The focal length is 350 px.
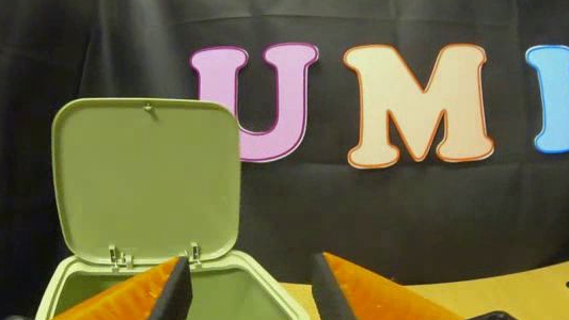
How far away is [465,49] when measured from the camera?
0.640 metres

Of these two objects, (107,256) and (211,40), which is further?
(211,40)

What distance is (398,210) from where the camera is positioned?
0.726m

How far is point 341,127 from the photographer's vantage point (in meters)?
0.718

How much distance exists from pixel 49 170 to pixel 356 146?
2.435 feet

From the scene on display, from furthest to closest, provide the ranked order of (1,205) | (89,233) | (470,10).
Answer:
1. (470,10)
2. (1,205)
3. (89,233)

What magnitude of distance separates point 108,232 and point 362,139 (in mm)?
547

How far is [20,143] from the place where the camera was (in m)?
0.596

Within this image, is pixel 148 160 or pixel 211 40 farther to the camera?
pixel 211 40

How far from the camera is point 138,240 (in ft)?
1.085

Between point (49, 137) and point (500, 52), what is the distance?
110.3cm

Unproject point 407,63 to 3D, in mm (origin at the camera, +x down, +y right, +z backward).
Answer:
(-227, 271, -672)

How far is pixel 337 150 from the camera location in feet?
2.393

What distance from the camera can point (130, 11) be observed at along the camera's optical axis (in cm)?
77.4

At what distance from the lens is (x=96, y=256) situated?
314mm

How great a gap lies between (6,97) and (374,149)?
0.810 m

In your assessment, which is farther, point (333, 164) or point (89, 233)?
point (333, 164)

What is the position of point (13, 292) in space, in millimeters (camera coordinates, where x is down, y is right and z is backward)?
(408, -624, -560)

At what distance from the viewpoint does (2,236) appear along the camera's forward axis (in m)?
0.548

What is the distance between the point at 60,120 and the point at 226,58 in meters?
0.535

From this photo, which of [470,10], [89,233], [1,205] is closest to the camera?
[89,233]

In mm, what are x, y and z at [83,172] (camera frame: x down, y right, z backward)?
(21, -193, -288)

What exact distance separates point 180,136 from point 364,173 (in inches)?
19.47
